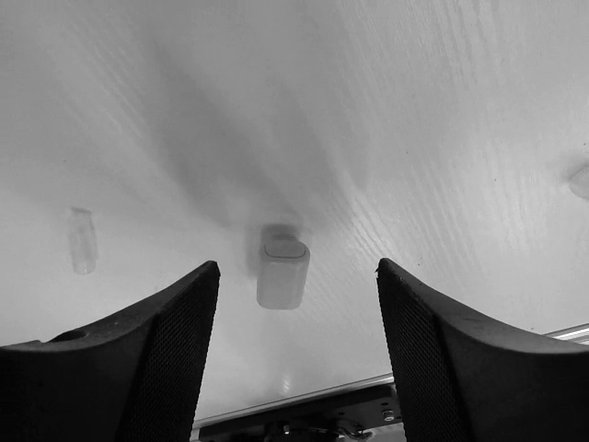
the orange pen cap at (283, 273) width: 22 mm.
